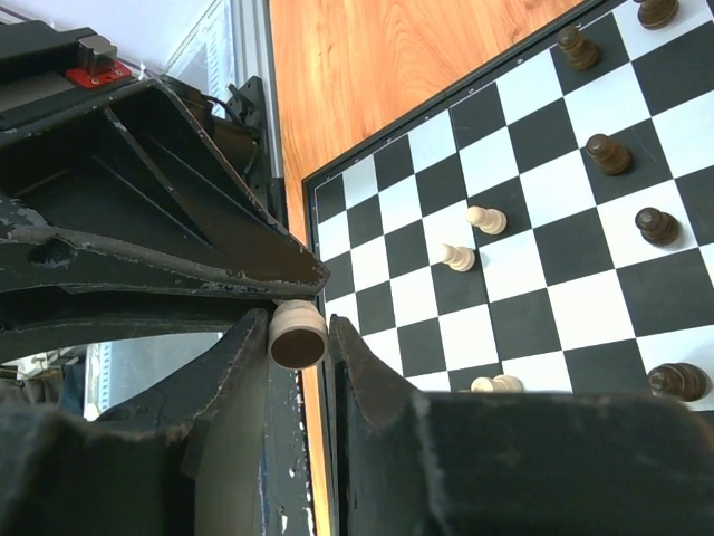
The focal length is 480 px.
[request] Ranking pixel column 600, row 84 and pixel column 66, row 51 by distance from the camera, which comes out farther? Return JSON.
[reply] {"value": "pixel column 600, row 84"}
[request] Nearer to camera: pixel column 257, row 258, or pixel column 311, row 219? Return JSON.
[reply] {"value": "pixel column 257, row 258"}
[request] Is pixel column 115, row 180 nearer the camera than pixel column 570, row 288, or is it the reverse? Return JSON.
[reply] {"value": "pixel column 115, row 180"}
